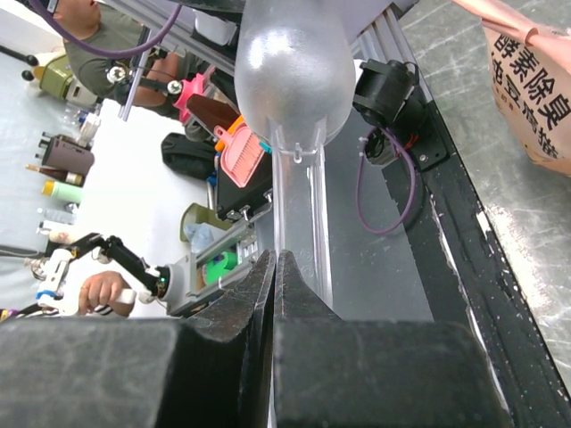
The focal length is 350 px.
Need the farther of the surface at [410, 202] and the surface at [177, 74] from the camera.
The surface at [177, 74].

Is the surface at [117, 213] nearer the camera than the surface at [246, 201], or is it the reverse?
The surface at [246, 201].

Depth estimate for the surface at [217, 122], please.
95.6 cm.

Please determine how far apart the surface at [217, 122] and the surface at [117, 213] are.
186.3 cm.

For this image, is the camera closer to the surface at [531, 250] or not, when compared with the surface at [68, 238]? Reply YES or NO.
YES.

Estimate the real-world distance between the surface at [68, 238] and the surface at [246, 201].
187.6 cm.

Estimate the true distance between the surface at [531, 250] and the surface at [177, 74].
136.8 cm.

